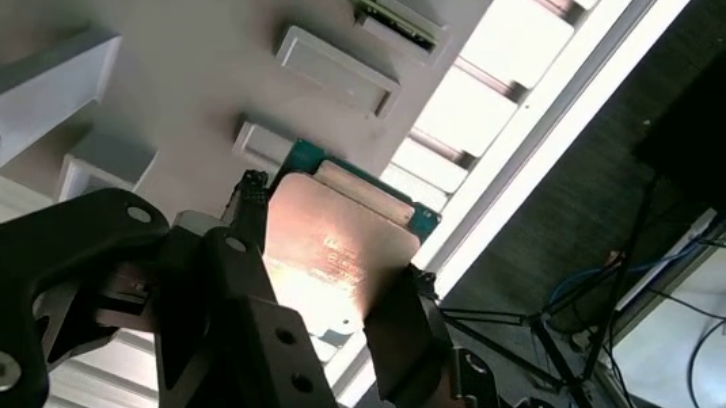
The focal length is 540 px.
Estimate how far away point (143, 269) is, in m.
0.103
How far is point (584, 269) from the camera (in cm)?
128.2
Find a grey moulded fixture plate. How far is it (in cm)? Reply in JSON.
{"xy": [356, 84], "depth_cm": 24.6}
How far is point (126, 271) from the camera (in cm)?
10.1
